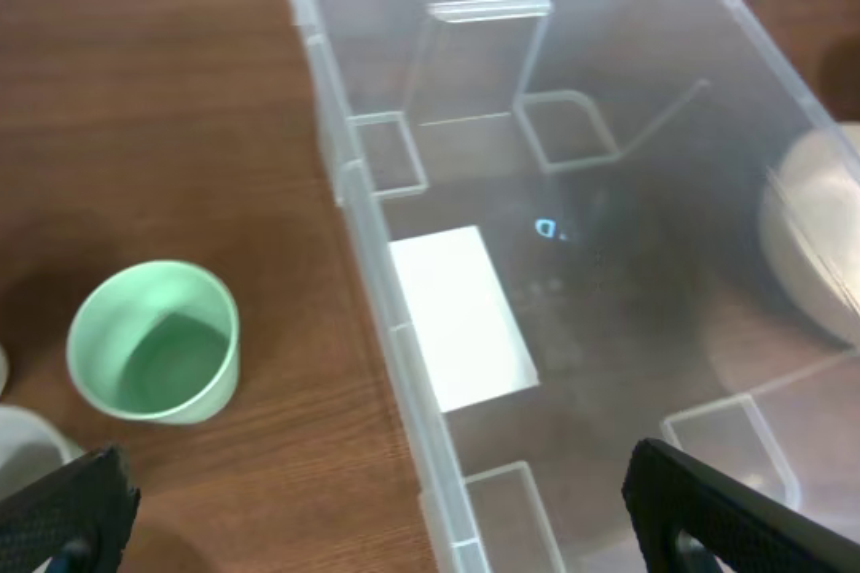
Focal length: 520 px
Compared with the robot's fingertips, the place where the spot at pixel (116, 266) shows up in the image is higher.
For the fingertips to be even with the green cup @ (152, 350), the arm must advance 19.4 cm.
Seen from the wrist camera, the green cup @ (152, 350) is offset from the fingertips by 14.2 cm to the left.
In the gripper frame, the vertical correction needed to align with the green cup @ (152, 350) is 10.0 cm down.
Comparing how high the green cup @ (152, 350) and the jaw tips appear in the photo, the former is higher.
